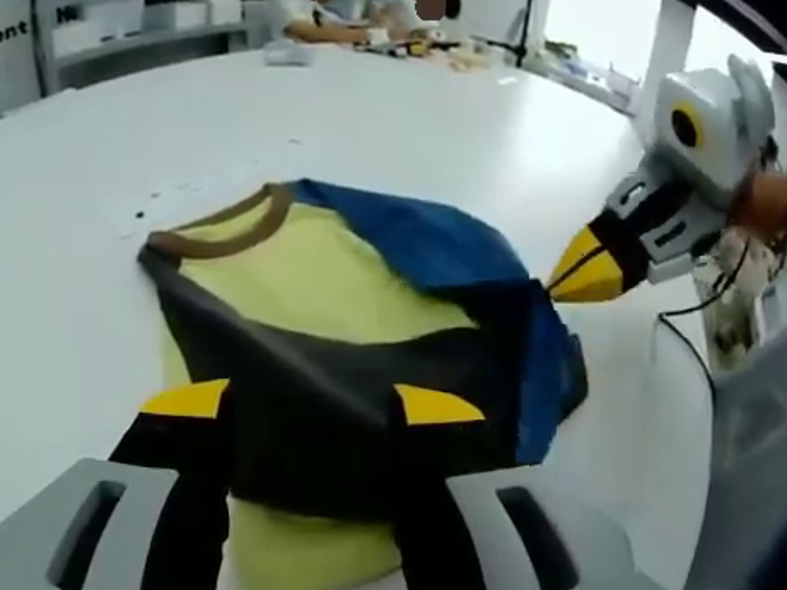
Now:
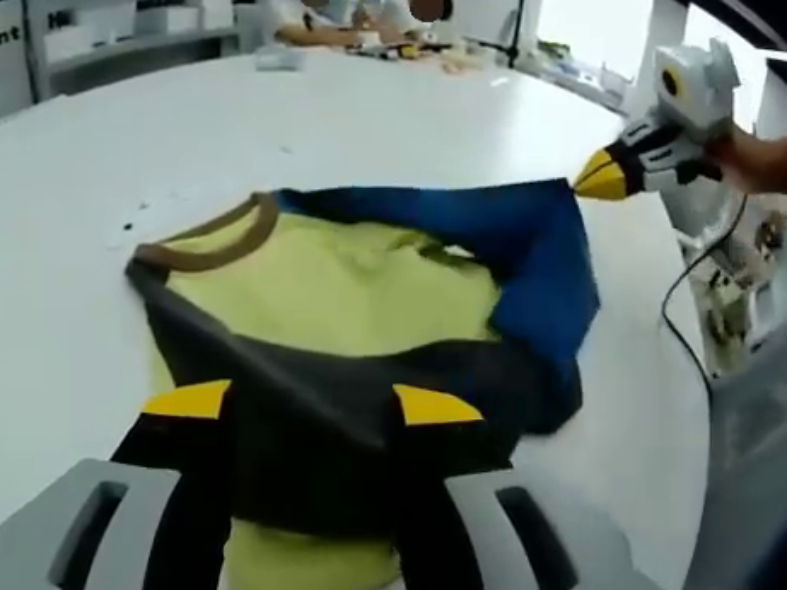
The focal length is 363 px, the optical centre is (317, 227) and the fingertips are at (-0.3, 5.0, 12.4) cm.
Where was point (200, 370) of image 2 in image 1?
[213, 354]
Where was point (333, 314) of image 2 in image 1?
[343, 301]
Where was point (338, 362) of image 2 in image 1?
[348, 349]
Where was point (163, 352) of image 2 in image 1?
[175, 336]
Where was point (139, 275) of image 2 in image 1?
[151, 261]
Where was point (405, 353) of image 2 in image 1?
[416, 340]
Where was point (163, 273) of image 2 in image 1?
[175, 260]
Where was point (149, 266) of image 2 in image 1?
[161, 254]
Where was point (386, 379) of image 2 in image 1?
[393, 371]
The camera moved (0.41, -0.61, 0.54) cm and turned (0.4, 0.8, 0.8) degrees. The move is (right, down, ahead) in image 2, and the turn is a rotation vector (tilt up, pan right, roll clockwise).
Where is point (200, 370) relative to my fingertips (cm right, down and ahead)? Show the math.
Same point in image 1: (213, 354)
Lens distortion: too large to triangulate
Depth by eye ≈ 18.9 cm
Right of the camera ≈ -6.7 cm
Down from the camera ≈ 8.2 cm
Offset = (right, down, depth) − fingertips = (-6.7, 8.2, 18.9) − (-0.3, 5.0, 12.4) = (-6.4, 3.2, 6.5) cm
Between the fingers? no
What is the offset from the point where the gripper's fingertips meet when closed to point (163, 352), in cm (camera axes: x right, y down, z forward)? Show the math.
Same point in image 1: (175, 336)
Lens distortion: too large to triangulate
Depth by eye ≈ 20.4 cm
Right of the camera ≈ -9.7 cm
Down from the camera ≈ 7.8 cm
Offset = (right, down, depth) − fingertips = (-9.7, 7.8, 20.4) − (-0.3, 5.0, 12.4) = (-9.4, 2.8, 8.0) cm
Between the fingers? no
